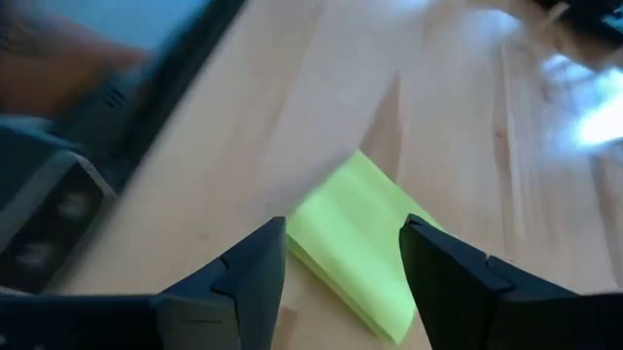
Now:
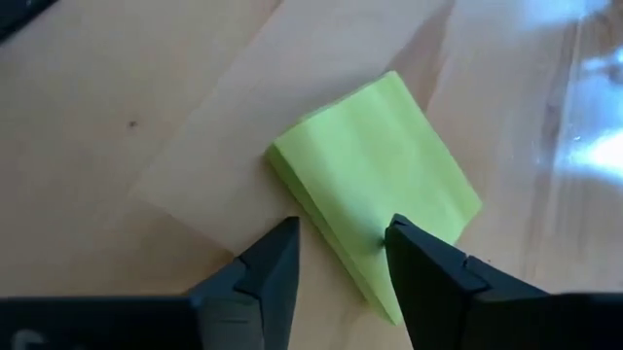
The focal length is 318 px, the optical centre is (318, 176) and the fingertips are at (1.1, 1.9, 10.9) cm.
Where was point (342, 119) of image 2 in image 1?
[327, 200]
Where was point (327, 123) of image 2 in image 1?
[316, 206]
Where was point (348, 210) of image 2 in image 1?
[345, 263]
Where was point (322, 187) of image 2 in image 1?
[322, 251]
